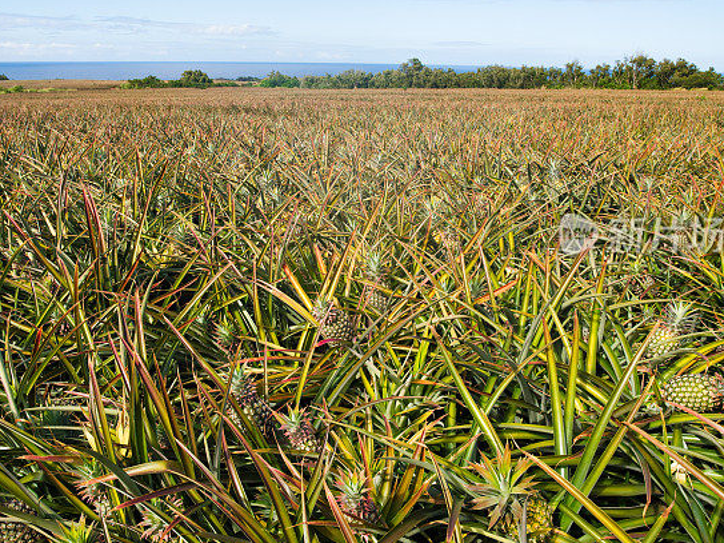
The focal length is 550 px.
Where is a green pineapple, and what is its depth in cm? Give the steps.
Position in the image: (510, 495)
Edge pixels: (482, 459), (542, 536)
Apparent size = sqrt((542 - 482)**2 + (536 - 459)**2) = 98 px
True size ~ 18.9 cm
Distance = focal length * true size / apparent size = 550 * 18.9 / 98 = 106.1 cm
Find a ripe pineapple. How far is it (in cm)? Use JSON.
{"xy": [715, 388], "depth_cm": 133.2}
